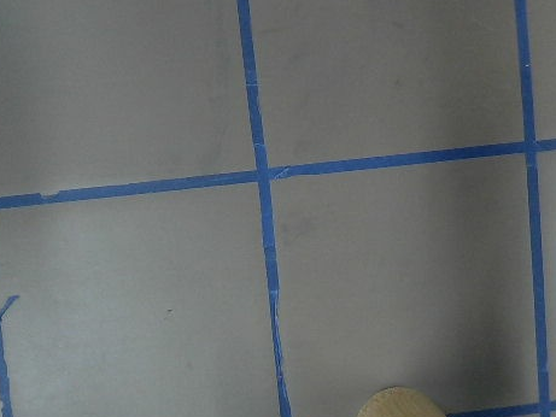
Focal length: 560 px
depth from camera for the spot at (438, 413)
About 448 mm

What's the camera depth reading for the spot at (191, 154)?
About 483 mm

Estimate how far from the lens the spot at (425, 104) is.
About 492 mm

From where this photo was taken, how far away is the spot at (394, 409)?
About 457 mm

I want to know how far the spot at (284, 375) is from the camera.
About 493 mm

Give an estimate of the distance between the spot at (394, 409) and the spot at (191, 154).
About 274 mm

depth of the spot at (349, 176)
About 491 mm

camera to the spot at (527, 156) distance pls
About 498 mm

